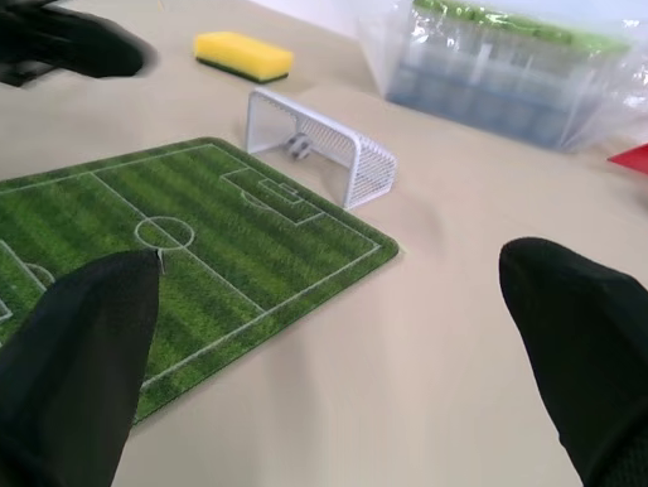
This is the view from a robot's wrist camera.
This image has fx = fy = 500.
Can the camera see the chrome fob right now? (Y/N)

N

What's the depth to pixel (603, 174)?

522 mm

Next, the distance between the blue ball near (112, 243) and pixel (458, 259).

no blue ball in this image

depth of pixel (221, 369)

218 mm

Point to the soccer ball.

(296, 149)

